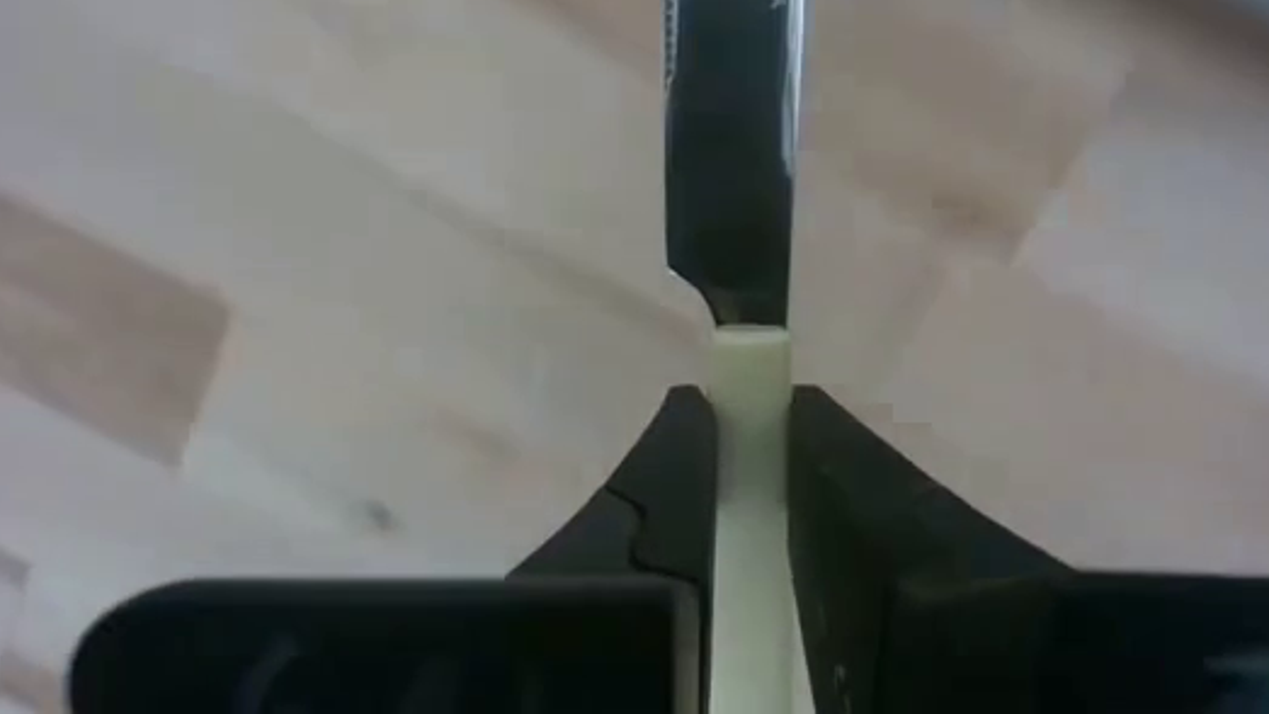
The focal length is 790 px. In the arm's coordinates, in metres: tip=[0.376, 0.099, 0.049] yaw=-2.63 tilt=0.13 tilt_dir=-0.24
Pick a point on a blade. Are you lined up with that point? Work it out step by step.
Blade: pixel (729, 83)
Going straight down, the gripper lands at: (738, 297)
Error right in the picture ~ -0.002 m
Error up in the picture ~ 0.045 m
Picture right, in the arm's axes = (cos(yaw), sin(yaw)) = (cos(-2.63), sin(-2.63)) = (-0.872, -0.490)
Picture up, in the arm's axes = (-sin(yaw), cos(yaw)) = (0.490, -0.872)
Move = error right * picture right + error up * picture up = -0.002 * (-0.872, -0.490) + 0.045 * (0.490, -0.872) = (0.024, -0.038) m
Goal = tip + move = (0.376, 0.099) + (0.024, -0.038) = (0.400, 0.061) m
Distance to move = sqrt(0.024**2 + (-0.038)**2) = 0.045 m
Lined up (within 0.02 m)? 0.045 >= 0.02, so no
